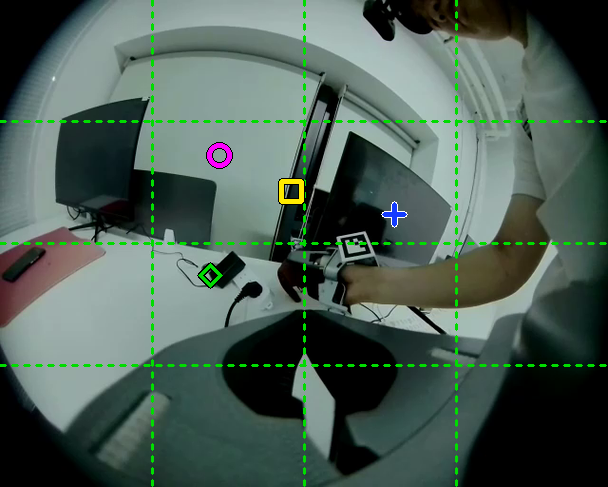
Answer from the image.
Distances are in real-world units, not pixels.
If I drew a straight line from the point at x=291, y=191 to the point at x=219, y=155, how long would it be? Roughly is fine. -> Around 401mm.
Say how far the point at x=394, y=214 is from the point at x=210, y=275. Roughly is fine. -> Around 561mm.
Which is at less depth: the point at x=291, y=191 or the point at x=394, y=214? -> The point at x=394, y=214.
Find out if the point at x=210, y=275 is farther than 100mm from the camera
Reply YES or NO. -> YES.
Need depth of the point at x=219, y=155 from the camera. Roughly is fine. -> Around 544mm.
